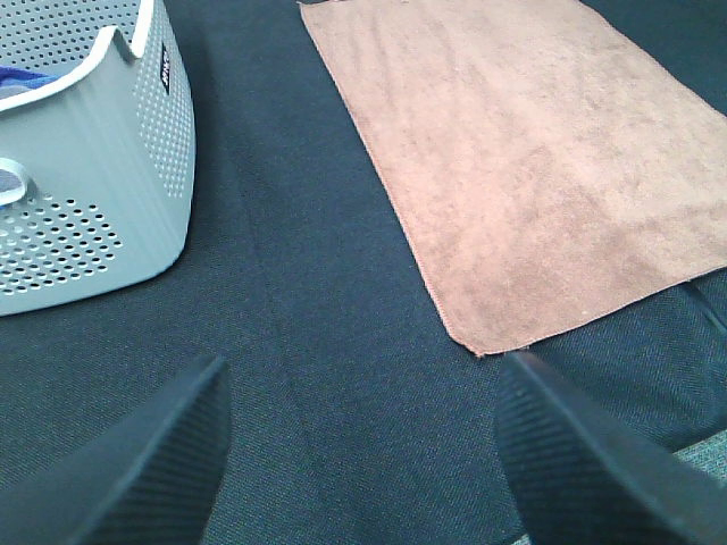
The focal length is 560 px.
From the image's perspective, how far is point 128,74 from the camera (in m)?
0.38

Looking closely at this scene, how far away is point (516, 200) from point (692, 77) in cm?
24.5

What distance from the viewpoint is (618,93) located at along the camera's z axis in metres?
0.55

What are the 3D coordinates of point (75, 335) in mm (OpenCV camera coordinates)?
(-218, 67, 431)

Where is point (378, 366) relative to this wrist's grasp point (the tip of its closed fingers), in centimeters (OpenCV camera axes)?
(1.2, 5.0, 26.7)

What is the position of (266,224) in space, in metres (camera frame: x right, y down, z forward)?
(-0.082, -0.020, 0.485)

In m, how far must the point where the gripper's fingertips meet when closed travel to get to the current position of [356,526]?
0.24

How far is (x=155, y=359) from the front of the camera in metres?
0.41

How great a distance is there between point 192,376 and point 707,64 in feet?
2.08

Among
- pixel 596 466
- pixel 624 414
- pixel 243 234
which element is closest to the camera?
pixel 596 466

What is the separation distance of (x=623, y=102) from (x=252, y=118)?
1.197ft

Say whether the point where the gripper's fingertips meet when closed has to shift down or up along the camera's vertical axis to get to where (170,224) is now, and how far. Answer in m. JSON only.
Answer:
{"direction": "up", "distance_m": 0.050}

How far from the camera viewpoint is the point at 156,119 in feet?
1.38

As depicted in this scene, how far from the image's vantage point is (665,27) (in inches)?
24.16

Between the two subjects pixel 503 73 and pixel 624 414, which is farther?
pixel 503 73

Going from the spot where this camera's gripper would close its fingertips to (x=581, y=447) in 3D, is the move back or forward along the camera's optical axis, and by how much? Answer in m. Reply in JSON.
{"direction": "back", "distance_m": 0.038}

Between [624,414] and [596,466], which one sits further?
[624,414]

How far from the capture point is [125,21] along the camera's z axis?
0.58 metres

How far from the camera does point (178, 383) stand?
3.99 inches

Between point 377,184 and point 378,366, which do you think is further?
point 377,184

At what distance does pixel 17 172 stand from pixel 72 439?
179mm

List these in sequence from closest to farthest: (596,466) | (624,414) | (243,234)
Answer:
(596,466) < (624,414) < (243,234)

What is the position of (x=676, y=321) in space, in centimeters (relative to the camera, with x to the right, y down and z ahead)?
(21.6, 5.1, 38.8)

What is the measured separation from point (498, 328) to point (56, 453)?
30.9 cm

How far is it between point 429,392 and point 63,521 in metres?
0.33

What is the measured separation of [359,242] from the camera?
462 millimetres

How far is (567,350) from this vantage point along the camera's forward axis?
382mm
